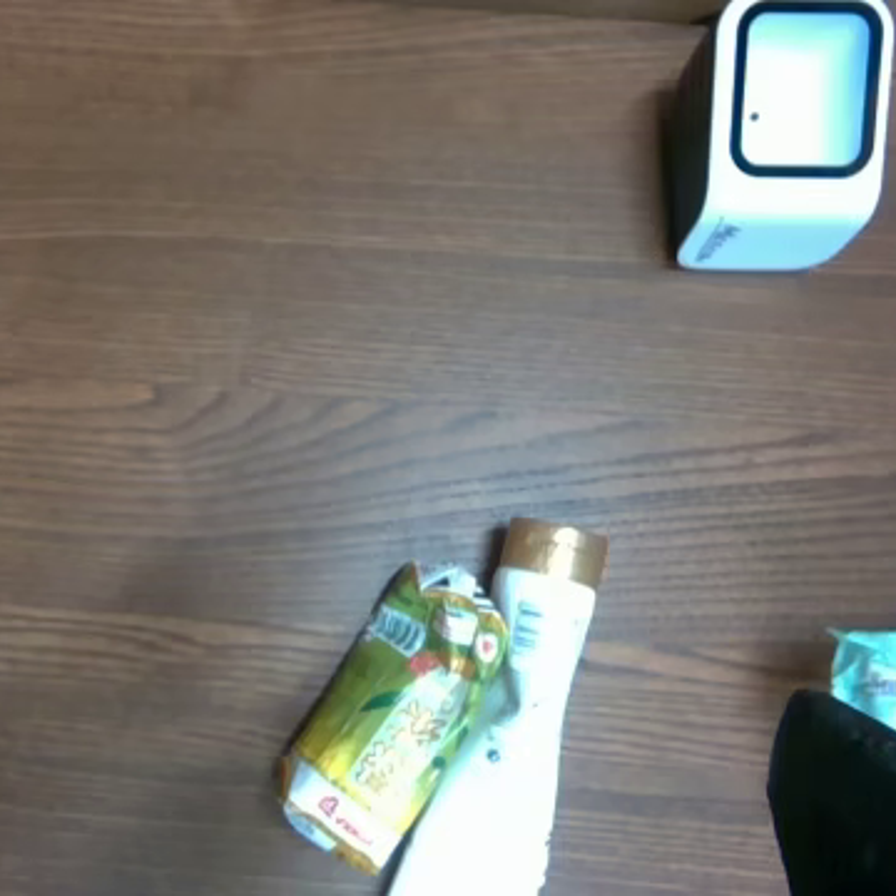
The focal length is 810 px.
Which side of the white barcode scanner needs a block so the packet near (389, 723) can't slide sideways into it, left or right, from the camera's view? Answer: Left.
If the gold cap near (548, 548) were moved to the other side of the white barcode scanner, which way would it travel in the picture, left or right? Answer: Right.
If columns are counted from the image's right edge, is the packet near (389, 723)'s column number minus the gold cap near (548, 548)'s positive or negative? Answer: Positive.
